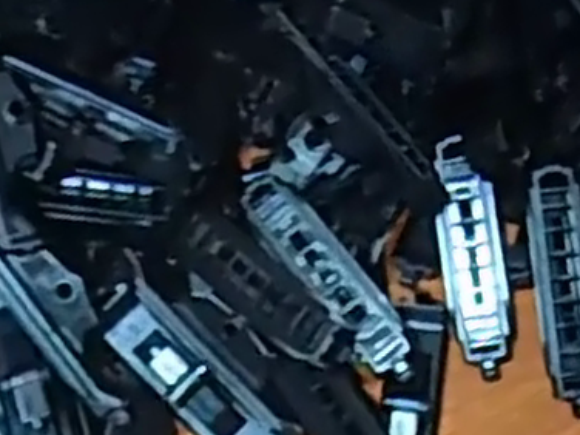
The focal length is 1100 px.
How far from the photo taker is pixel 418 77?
1.140 feet

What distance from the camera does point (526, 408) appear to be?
1.145 ft

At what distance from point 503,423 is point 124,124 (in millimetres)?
152

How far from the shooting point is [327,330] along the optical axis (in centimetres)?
32.8

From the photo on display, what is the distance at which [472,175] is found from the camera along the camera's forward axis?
364 mm

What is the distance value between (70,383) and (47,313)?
2.2 cm

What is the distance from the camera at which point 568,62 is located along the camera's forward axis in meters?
0.369

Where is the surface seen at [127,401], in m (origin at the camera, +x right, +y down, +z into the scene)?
(-0.050, 0.057, 0.347)

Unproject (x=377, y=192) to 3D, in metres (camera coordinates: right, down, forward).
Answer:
(0.029, -0.008, 0.359)

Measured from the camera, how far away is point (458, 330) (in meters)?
0.358

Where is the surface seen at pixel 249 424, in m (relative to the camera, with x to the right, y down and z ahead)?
(-0.012, 0.065, 0.347)

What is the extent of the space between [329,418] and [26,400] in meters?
0.088

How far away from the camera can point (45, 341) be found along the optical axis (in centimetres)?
33.5

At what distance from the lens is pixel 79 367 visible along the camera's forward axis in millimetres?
337

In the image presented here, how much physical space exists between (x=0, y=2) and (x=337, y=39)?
0.110 meters

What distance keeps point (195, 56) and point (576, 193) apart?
0.439ft

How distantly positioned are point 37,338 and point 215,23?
0.115m

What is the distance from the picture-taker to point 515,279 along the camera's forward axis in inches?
14.25
